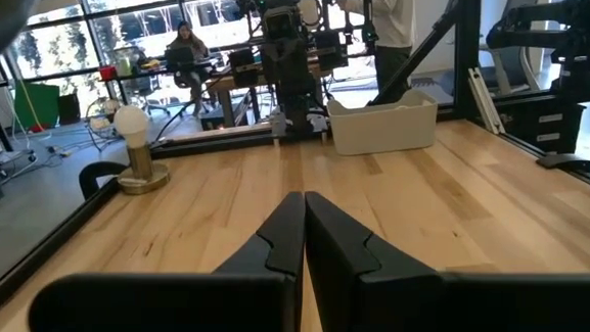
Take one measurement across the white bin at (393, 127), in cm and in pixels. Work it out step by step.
True size ~ 18.2 cm
Opposite edges: (332, 130), (436, 116)
Size in pixels = sqrt((436 - 332)**2 + (130 - 116)**2) = 105 px
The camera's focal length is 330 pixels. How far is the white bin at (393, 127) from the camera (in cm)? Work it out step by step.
Distance = focal length * true size / size in pixels = 330 * 18.2 / 105 = 57.2 cm
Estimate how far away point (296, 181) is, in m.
0.567
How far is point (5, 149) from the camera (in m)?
3.917
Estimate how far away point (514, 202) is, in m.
0.411
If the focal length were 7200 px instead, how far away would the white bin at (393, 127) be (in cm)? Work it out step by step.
Distance = focal length * true size / size in pixels = 7200 * 18.2 / 105 = 1248.0 cm
